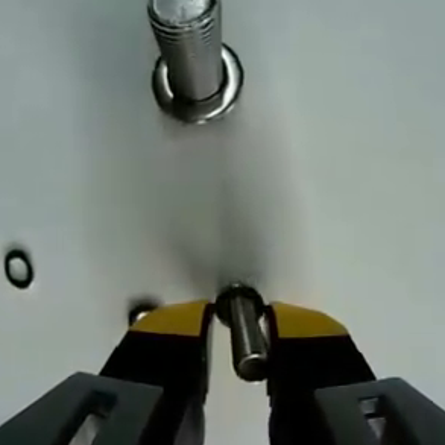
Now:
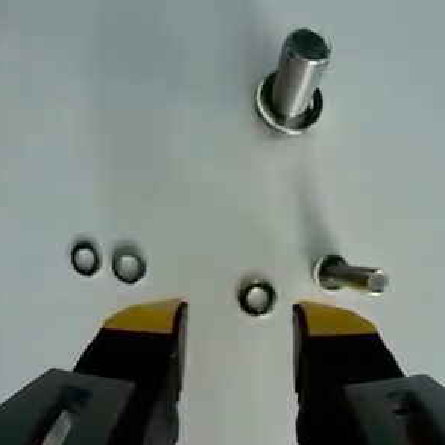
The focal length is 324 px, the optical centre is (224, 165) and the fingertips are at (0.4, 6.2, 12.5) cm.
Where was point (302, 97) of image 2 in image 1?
[202, 77]
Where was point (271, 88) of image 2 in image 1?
[169, 69]
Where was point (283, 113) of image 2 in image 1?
[188, 97]
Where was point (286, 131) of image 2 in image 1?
[193, 118]
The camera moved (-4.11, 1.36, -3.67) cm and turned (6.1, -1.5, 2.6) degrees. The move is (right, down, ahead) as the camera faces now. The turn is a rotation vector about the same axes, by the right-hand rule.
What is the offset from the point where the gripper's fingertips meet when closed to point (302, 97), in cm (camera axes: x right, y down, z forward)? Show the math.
In image 1: (202, 77)
Lens distortion: small
Without the rotation = (202, 77) rotated by (-6.1, 1.5, -2.6) degrees = (208, 114)
Parallax in x = 208 - 302 = -94 px
Pixels from centre = 208 - 224 = -16 px
Depth = (focal length × move right - pixels from centre × move ahead) / parallax = (324 × (-4.11) - (-16) × (-3.67)) / (-94) = (-1331.64 - 58.72) / (-94) = -1390.36 / (-94) = 14.8 cm
Right of the camera ≈ 3.7 cm
Down from the camera ≈ -3.2 cm
From the fingertips = (right, down, depth) - fingertips = (3.7, -3.2, 14.8) - (0.4, 6.2, 12.5) = (3.3, -9.4, 2.3) cm
Between the fingers? no
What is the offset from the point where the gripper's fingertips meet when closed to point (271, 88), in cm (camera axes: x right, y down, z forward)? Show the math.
In image 1: (169, 69)
Lens distortion: small
Without the rotation = (169, 69) rotated by (-6.1, 1.5, -2.6) degrees = (176, 108)
Parallax in x = 176 - 271 = -95 px
Pixels from centre = 176 - 224 = -48 px
Depth = (focal length × move right - pixels from centre × move ahead) / parallax = (324 × (-4.11) - (-48) × (-3.67)) / (-95) = (-1331.64 - 176.16) / (-95) = -1507.8 / (-95) = 15.9 cm
Right of the camera = (x - centre x) × depth / focal length = (271 - 224) × 15.9 / 324 = 2.3 cm
Down from the camera = (y - centre y) × depth / focal length = (88 - 165) × 15.9 / 324 = -3.8 cm
From the fingertips = (right, down, depth) - fingertips = (2.3, -3.8, 15.9) - (0.4, 6.2, 12.5) = (1.9, -10.0, 3.4) cm
Between the fingers? no
